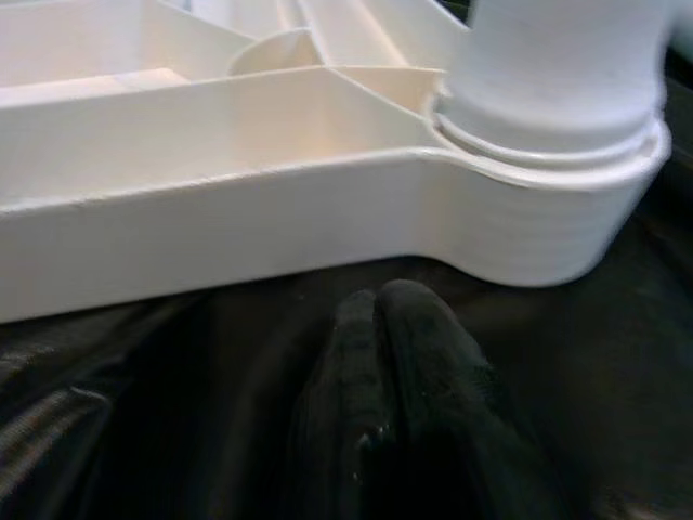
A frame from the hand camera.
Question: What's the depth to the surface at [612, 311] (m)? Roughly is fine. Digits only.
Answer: 0.12

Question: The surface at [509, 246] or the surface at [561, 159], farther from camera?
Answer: surface at [509, 246]

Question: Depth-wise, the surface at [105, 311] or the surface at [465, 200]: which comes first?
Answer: surface at [465, 200]

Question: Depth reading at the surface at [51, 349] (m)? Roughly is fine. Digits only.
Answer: 0.11

